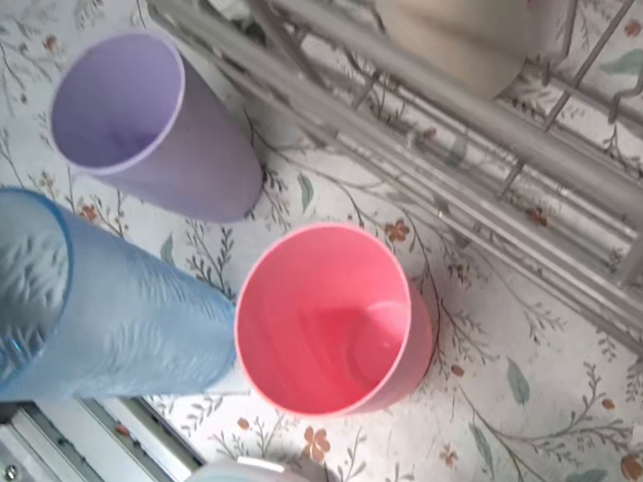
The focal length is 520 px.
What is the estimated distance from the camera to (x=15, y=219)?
26.7 cm

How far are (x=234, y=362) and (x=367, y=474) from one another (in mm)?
110

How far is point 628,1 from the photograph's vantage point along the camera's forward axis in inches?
11.87

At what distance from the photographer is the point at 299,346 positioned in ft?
0.939

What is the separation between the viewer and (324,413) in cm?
21.4

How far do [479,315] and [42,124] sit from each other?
1.218 feet

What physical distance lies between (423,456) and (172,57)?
244mm

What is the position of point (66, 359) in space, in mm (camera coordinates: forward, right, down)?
(238, -99, 46)

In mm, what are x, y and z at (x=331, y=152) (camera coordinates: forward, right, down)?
(367, 10, -56)

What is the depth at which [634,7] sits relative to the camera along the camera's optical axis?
314mm

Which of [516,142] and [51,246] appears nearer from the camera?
[516,142]

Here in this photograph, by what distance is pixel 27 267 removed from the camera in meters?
0.283

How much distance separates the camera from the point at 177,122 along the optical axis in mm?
284

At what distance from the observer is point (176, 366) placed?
30.4 cm

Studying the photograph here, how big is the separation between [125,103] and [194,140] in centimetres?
6.2

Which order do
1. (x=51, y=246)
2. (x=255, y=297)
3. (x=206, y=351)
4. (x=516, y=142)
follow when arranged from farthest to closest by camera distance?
(x=206, y=351) → (x=51, y=246) → (x=255, y=297) → (x=516, y=142)

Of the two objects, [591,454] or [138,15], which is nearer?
[591,454]

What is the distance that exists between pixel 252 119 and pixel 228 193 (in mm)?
77

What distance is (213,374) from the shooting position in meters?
0.338

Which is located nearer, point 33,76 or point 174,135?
point 174,135

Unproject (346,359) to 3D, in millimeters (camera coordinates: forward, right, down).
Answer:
(318, 17, 68)

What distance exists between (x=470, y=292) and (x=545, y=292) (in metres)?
0.045

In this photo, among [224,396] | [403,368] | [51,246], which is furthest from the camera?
[224,396]
